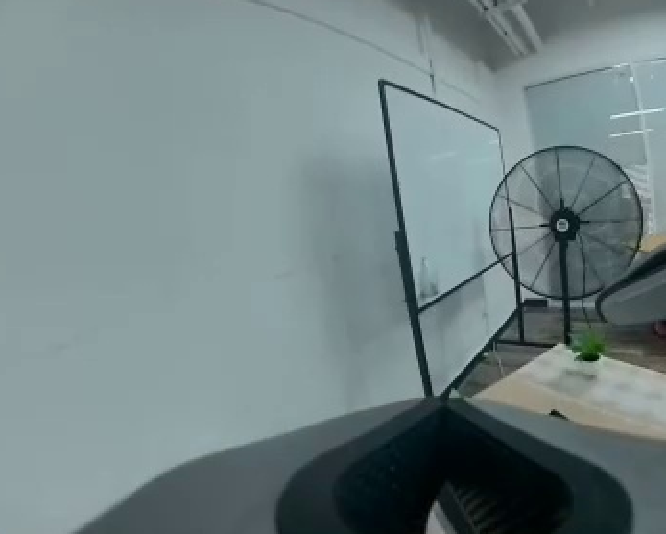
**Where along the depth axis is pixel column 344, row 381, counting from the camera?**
Approx. 116.4 cm.

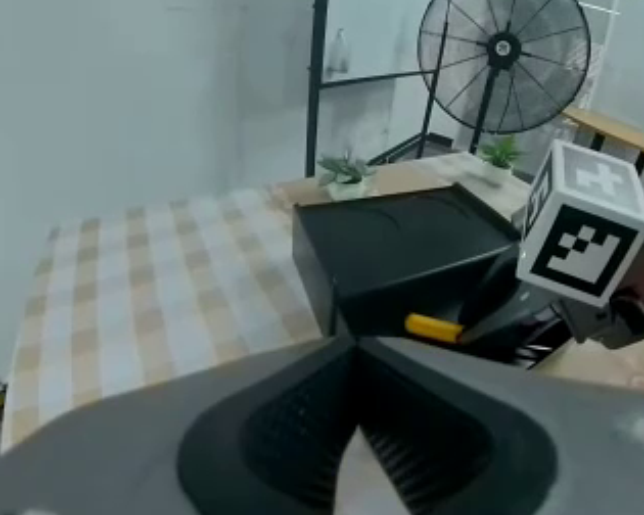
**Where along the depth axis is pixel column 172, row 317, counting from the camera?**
Approx. 33.5 cm.

